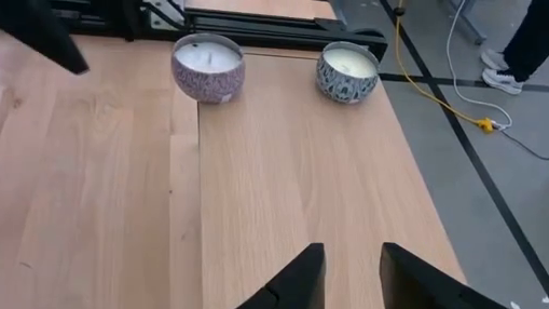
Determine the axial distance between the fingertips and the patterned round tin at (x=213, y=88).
Roughly 21.8 cm.

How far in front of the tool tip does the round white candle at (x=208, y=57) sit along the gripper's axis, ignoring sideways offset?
Roughly 22.8 cm.

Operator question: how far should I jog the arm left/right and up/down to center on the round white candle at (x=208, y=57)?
Left 10.6 cm; up 6.3 cm.

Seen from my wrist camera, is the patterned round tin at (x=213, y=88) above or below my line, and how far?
Up 3.8 cm.

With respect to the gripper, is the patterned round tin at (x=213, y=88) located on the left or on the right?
Left.

